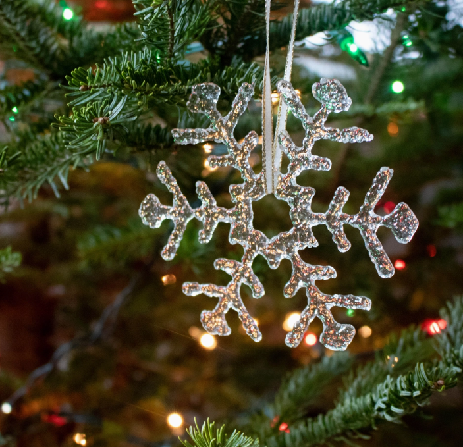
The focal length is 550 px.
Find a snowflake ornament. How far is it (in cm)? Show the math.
Location: (297, 212)
Opposite edges: (214, 84), (344, 349)
Span in pixels = √((344 − 214)² + (349 − 84)²) = 295 px
True span ≈ 10.0 cm
Depth = focal length × true span / span in pixels = 550 × 10.0 / 295 = 18.6 cm
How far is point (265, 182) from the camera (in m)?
0.186
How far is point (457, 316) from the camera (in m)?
0.206
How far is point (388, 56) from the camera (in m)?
0.257
